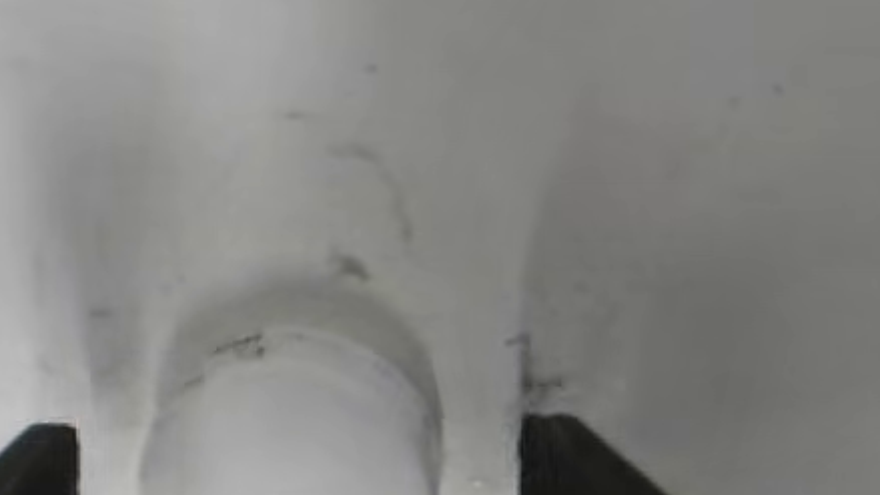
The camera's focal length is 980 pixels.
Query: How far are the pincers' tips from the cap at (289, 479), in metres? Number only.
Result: 0.005
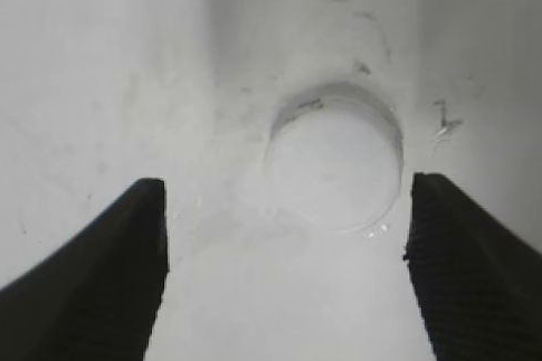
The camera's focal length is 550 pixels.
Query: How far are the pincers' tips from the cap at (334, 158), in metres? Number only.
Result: 0.035
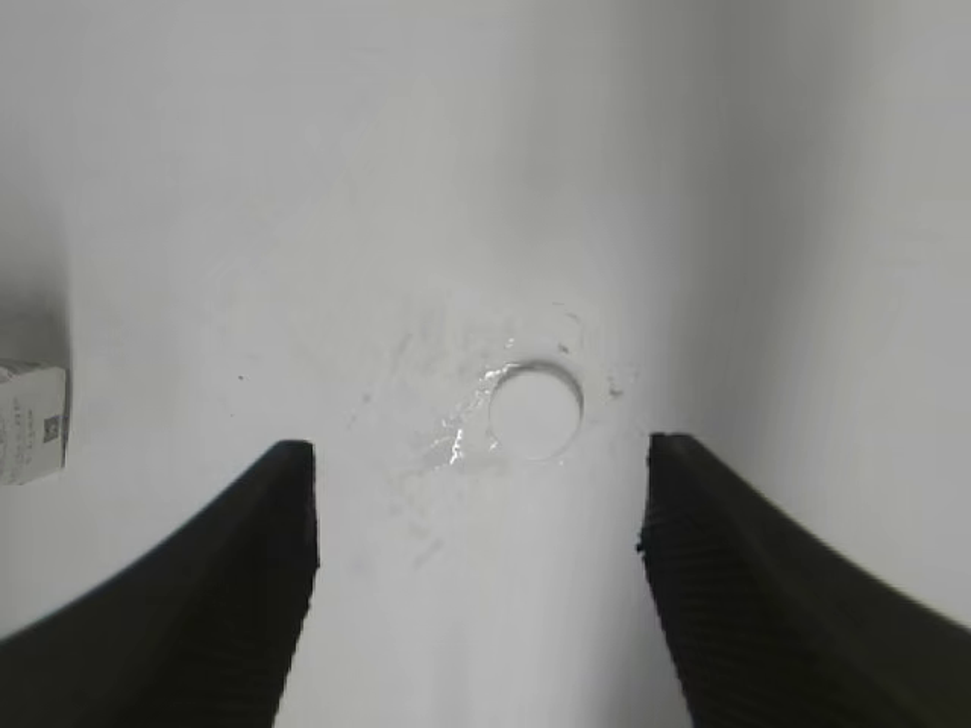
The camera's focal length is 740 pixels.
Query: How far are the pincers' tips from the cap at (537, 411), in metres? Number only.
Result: 0.198
